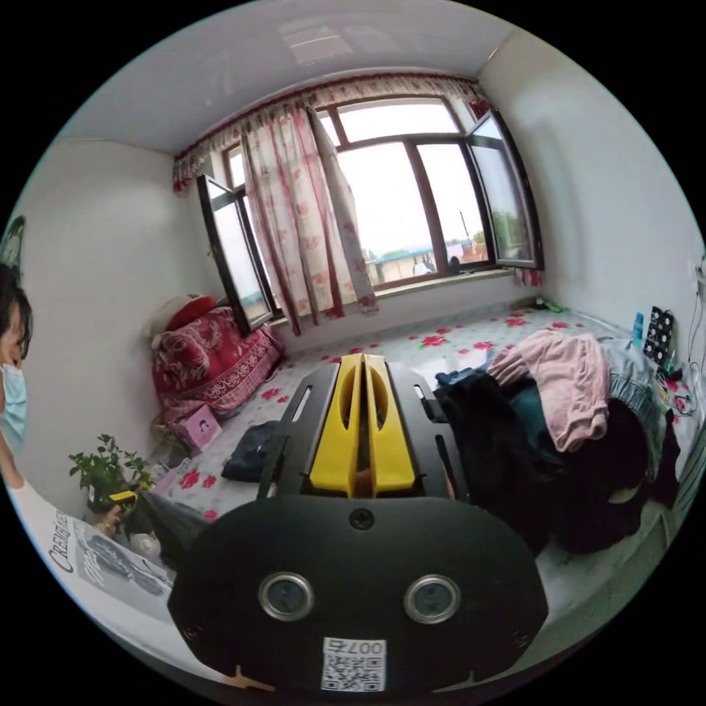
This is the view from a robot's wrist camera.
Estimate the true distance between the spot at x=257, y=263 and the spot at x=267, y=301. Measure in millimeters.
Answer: about 467 mm
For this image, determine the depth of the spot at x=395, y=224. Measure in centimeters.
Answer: about 192.4 cm
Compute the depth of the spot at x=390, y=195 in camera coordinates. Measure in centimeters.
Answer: about 178.1 cm
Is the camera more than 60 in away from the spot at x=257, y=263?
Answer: yes
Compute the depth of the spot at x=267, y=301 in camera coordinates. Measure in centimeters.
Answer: about 228.2 cm
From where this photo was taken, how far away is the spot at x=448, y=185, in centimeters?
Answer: about 170.4 cm
